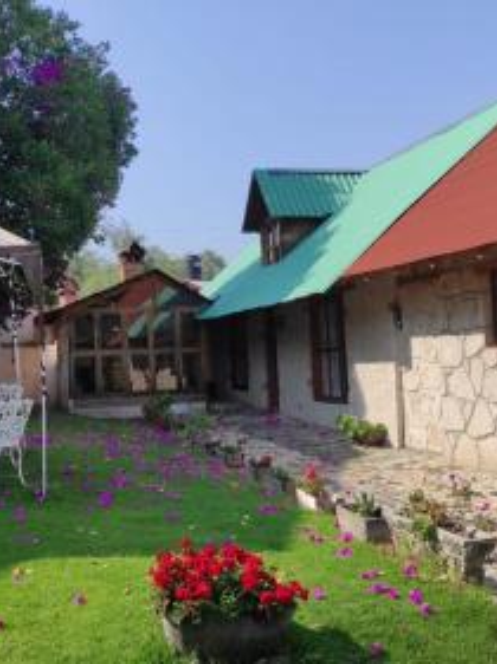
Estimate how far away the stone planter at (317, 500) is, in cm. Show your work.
Edges: (295, 497), (334, 505)
Physical size ≈ 33.3 cm
Size in the image = √((334 - 295)² + (505 - 497)²) = 40 px
Focal length ≈ 880 px
Distance = focal length · physical size / size in the image = 880 · 33.3 / 40 = 732.6 cm
